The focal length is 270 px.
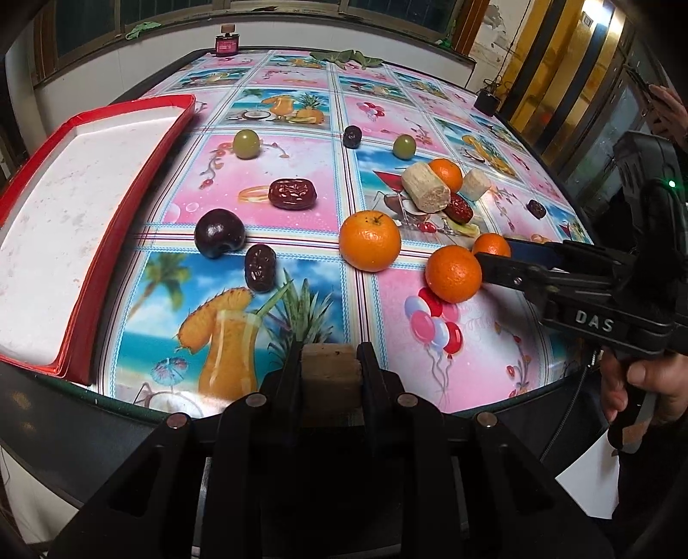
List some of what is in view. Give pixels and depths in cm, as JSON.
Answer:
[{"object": "plum", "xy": [219, 232], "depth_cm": 13.5}, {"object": "red tray", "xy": [128, 141], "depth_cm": 19.7}]

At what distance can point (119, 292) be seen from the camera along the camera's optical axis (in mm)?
122

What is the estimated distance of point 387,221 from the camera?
5.72 inches

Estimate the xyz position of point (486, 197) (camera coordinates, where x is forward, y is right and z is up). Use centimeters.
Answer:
(24.8, 17.4, 9.4)

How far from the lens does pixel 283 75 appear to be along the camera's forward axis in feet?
1.149

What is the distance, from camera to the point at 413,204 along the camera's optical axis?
0.207m

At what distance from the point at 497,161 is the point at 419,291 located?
12.61 inches

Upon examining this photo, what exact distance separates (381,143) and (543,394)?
281mm

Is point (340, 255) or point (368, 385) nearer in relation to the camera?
point (368, 385)

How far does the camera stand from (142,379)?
10.3 cm

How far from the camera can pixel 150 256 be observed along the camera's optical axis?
140mm

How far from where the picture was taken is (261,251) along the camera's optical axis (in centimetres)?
13.9

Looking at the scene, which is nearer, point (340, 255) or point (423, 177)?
point (340, 255)

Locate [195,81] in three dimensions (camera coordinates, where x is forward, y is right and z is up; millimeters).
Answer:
(313, -233, 346)

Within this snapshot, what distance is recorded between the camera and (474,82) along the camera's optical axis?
106.9 centimetres

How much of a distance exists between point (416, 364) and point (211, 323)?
11.2 centimetres

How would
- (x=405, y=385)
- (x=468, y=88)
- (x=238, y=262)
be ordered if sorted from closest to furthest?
(x=405, y=385) < (x=238, y=262) < (x=468, y=88)

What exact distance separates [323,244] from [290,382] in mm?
98
